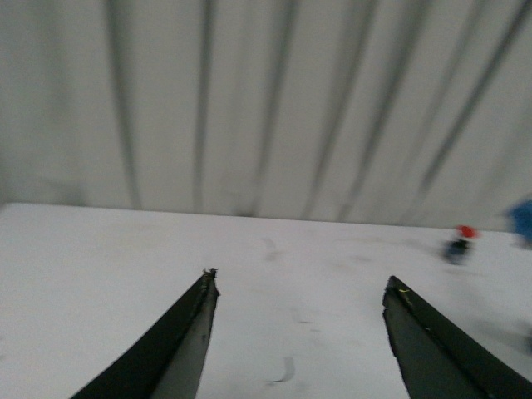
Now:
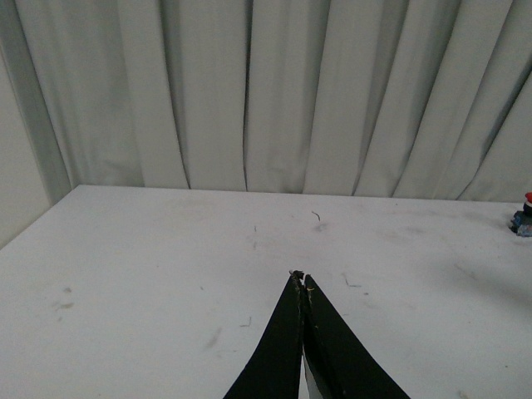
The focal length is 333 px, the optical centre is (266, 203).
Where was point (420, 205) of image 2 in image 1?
[366, 231]
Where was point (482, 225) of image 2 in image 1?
[420, 253]
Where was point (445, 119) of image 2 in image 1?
[392, 155]
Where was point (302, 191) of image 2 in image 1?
[255, 215]
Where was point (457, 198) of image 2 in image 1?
[400, 224]
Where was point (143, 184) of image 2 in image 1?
[86, 203]
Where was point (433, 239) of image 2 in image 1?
[377, 269]
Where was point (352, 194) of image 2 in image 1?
[304, 218]
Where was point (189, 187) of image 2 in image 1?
[138, 208]
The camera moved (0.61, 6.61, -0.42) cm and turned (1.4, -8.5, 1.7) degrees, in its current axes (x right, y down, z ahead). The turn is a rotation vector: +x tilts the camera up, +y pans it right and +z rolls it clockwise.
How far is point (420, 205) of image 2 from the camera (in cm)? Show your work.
In image 1: (366, 231)
Lens distortion: small
With the camera's turn undone = (366, 231) rotated by (-1.4, 8.5, -1.7) degrees = (424, 237)
Disparity in y = 237 - 205 = 32 px
Pixels from centre = 237 - 203 = 34 px
Depth = (focal length * move down - pixels from centre * move ahead) / disparity = (333 * 6.61 - 34 * (-0.42)) / 32 = (2201.13 - (-14.28)) / 32 = 2215.41 / 32 = 69.2 cm
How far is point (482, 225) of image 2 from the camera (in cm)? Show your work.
In image 1: (420, 253)
Lens distortion: small
With the camera's turn undone = (420, 253) rotated by (-1.4, 8.5, -1.7) degrees = (487, 260)
Disparity in y = 260 - 225 = 35 px
Pixels from centre = 260 - 203 = 57 px
Depth = (focal length * move down - pixels from centre * move ahead) / disparity = (333 * 6.61 - 57 * (-0.42)) / 35 = (2201.13 - (-23.94)) / 35 = 2225.07 / 35 = 63.6 cm
